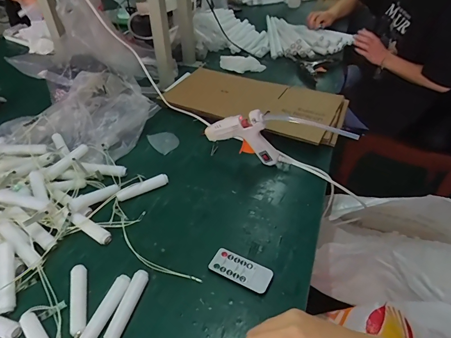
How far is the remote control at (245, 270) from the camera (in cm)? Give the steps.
Edges: (213, 256), (269, 284)
Physical size parallel to the image plane ≈ 8.4 cm
Size in pixels = √((269 − 213)² + (284 − 256)²) = 63 px
Focal length ≈ 320 px
Depth = focal length × physical size / size in pixels = 320 × 8.4 / 63 = 42.7 cm
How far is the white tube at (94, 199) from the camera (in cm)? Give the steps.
Edges: (68, 207), (118, 187)
Physical size parallel to the image plane ≈ 8.8 cm
Size in pixels = √((118 − 68)² + (207 − 187)²) = 54 px
Depth = focal length × physical size / size in pixels = 320 × 8.8 / 54 = 52.1 cm
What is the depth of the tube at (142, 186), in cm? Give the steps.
Edges: (116, 196), (167, 177)
Physical size parallel to the image plane ≈ 9.5 cm
Size in pixels = √((167 − 116)² + (196 − 177)²) = 54 px
Depth = focal length × physical size / size in pixels = 320 × 9.5 / 54 = 56.3 cm
